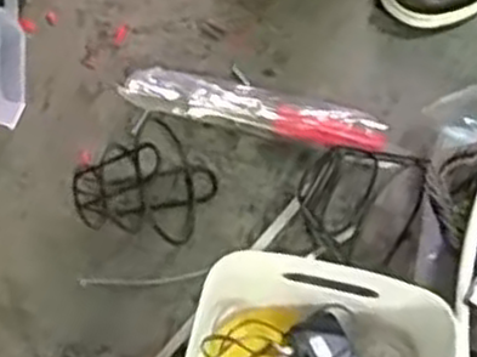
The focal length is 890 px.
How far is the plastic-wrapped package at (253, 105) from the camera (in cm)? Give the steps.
Edges: (122, 83), (388, 139)
True size ≈ 25.0 cm
Size in pixels = √((388 - 122)² + (139 - 83)²) = 272 px
Distance from the camera = focal length · true size / size in pixels = 890 · 25.0 / 272 = 81.8 cm
